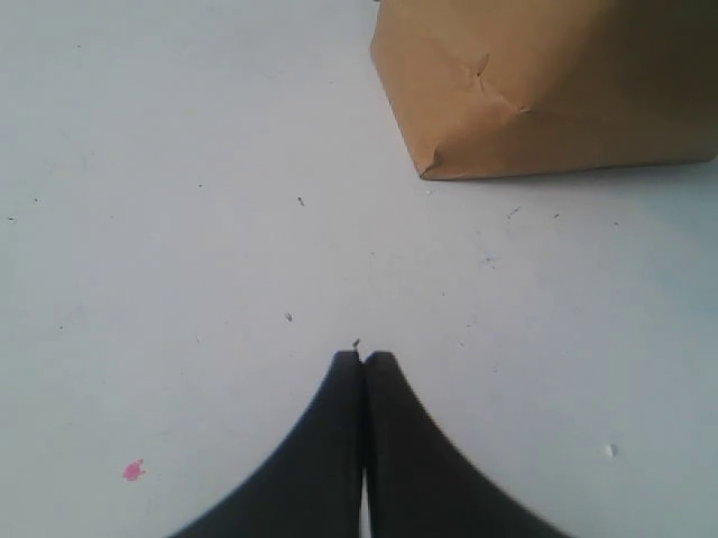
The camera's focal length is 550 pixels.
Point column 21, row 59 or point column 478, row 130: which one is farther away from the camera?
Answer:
Point column 21, row 59.
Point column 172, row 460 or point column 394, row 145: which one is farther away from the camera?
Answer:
Point column 394, row 145.
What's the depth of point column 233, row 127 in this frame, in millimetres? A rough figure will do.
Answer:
Approx. 346 mm.
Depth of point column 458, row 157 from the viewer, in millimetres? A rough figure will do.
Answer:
Approx. 310 mm.
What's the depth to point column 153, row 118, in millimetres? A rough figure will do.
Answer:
Approx. 343 mm.
